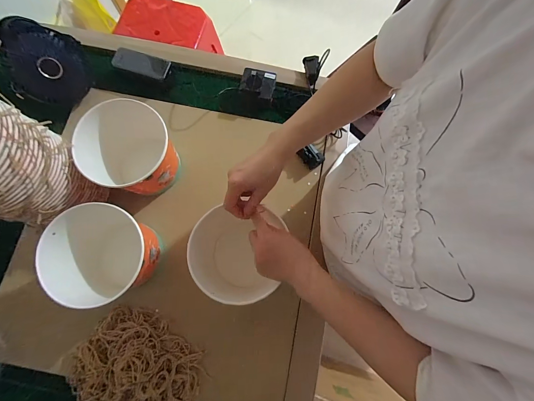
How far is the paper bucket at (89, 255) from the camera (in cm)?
45.9
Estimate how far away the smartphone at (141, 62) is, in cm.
59.0
